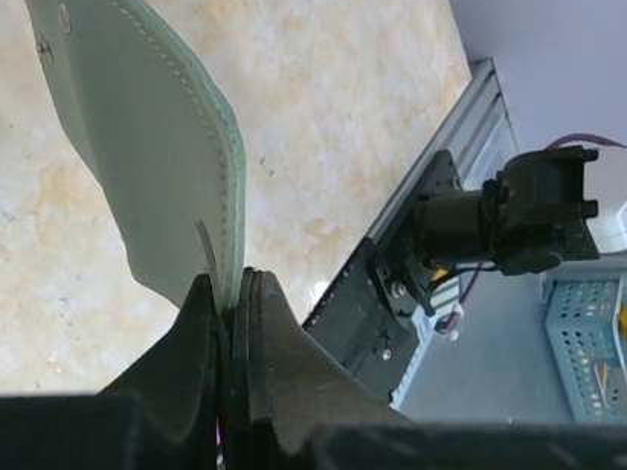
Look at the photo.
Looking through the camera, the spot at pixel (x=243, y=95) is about 41.8 cm away.
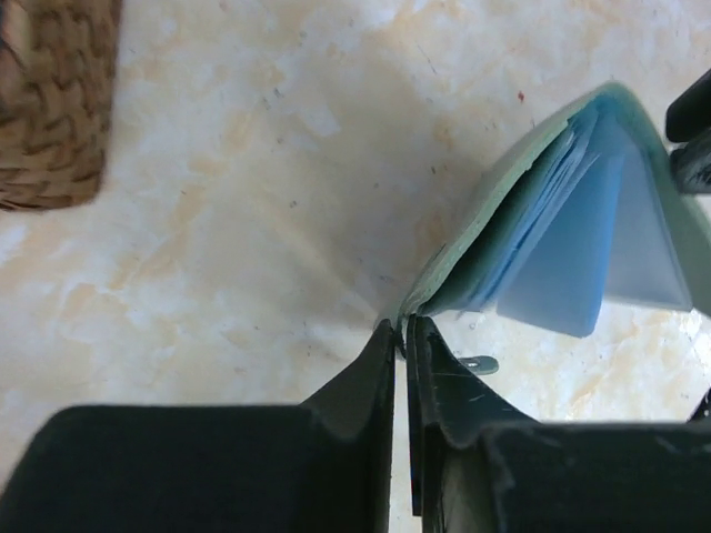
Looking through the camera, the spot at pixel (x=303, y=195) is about 19.9 cm away.
